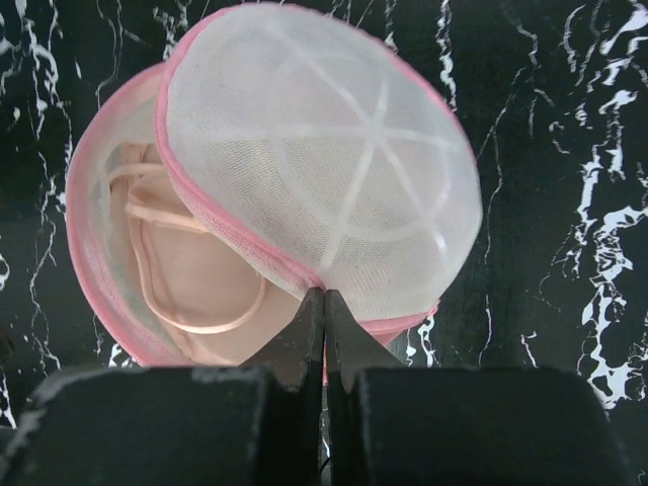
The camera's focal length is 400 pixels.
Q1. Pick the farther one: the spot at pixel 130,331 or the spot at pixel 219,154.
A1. the spot at pixel 130,331

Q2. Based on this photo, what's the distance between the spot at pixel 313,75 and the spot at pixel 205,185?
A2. roughly 63 mm

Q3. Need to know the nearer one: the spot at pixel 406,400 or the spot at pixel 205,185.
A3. the spot at pixel 406,400

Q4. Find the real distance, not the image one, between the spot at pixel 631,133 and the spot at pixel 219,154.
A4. roughly 270 mm

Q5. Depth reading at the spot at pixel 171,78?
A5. roughly 136 mm

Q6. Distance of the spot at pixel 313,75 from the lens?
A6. roughly 156 mm

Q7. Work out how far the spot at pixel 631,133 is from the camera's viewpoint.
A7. roughly 258 mm

